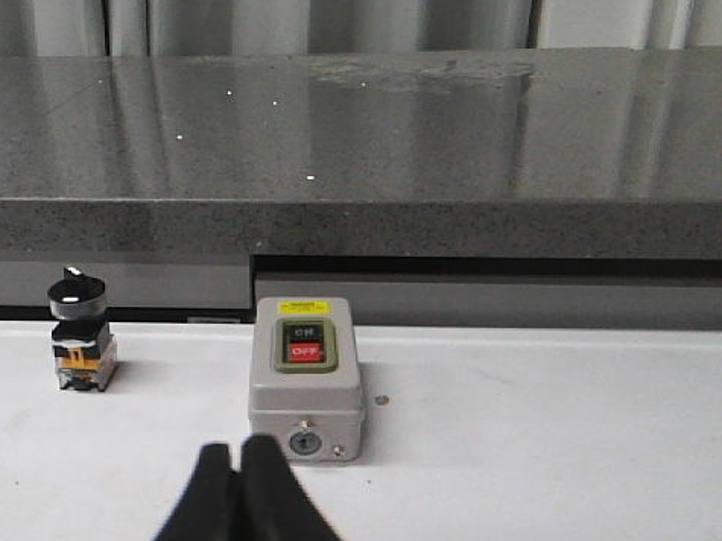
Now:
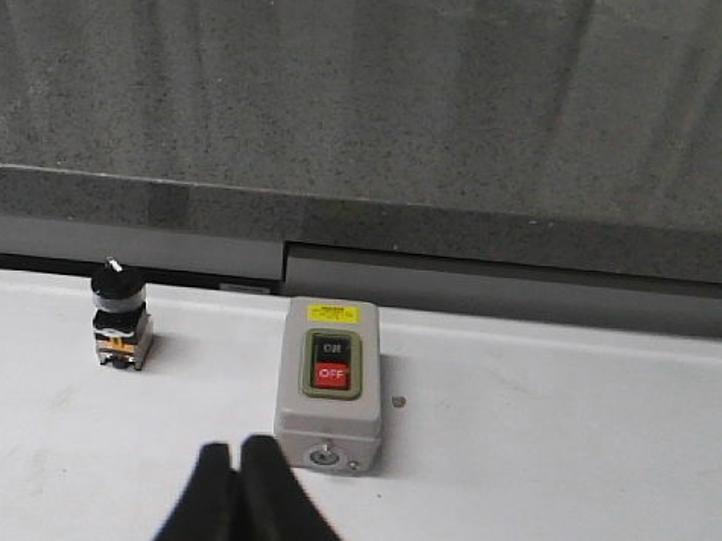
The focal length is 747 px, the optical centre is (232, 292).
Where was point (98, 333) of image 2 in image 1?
[57, 346]
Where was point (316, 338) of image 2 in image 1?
[287, 325]
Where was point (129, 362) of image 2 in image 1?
[92, 383]
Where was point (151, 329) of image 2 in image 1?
[115, 351]
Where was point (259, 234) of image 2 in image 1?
[223, 250]
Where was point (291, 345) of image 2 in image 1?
[261, 334]
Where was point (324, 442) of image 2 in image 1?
[303, 421]
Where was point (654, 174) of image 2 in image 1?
[608, 170]
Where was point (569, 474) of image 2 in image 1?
[574, 450]
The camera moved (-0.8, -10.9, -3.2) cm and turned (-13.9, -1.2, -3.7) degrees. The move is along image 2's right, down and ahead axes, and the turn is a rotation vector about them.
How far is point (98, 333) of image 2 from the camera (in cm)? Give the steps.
Same point in image 1: (57, 346)
Lens distortion: small
With the camera's turn undone = (57, 346) rotated by (13.9, 1.2, 3.7) degrees = (74, 153)
Parallax in y = 153 − 333 = -180 px
Pixels from centre = 153 − 292 = -139 px
Depth = (focal length × move down − pixels from centre × move ahead) ÷ parallax = (747 × (-10.9) − (-139) × (-3.2)) ÷ (-180) = (-8142.3 − 444.8) ÷ (-180) = -8587.1 ÷ (-180) = 47.7 cm
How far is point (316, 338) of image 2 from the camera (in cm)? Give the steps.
Same point in image 1: (287, 325)
Lens distortion: small
With the camera's turn undone = (287, 325) rotated by (13.9, 1.2, 3.7) degrees = (308, 146)
Parallax in y = 146 − 338 = -192 px
Pixels from centre = 146 − 292 = -146 px
Depth = (focal length × move down − pixels from centre × move ahead) ÷ parallax = (747 × (-10.9) − (-146) × (-3.2)) ÷ (-192) = (-8142.3 − 467.2) ÷ (-192) = -8609.5 ÷ (-192) = 44.8 cm
